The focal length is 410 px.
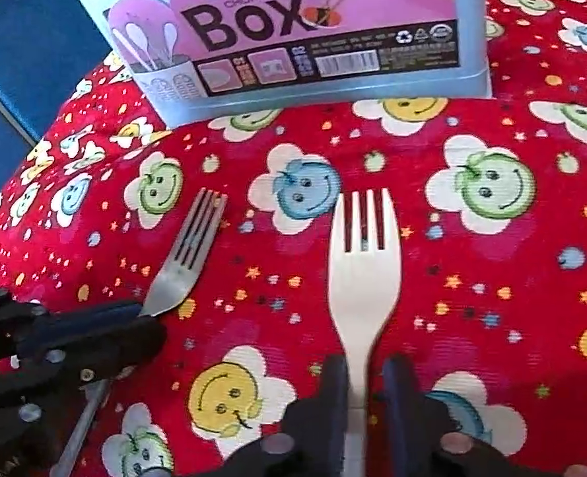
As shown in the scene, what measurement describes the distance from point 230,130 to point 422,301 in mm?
118

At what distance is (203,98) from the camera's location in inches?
7.87

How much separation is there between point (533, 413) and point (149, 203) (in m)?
0.18

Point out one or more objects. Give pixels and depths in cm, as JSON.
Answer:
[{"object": "white plastic fork", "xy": [364, 268], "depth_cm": 13.5}, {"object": "box", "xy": [294, 3], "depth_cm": 14.1}]

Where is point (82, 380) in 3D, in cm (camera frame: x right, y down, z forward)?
(-7.4, 4.6, 11.9)

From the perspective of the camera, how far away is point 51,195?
0.761 feet

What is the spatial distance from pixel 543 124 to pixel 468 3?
5.6 centimetres

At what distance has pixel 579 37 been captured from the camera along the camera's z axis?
0.18m

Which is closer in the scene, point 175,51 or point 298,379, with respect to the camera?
point 298,379

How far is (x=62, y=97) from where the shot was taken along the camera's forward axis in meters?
0.55

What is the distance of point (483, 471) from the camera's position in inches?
2.43

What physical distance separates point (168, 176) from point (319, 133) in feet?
0.25

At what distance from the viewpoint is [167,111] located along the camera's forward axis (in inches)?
8.68

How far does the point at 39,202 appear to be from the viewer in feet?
0.78

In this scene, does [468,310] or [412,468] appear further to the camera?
[468,310]

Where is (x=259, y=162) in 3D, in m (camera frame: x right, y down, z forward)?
(-0.015, -0.033, 0.174)

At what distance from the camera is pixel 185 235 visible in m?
0.17

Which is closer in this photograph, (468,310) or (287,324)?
(468,310)
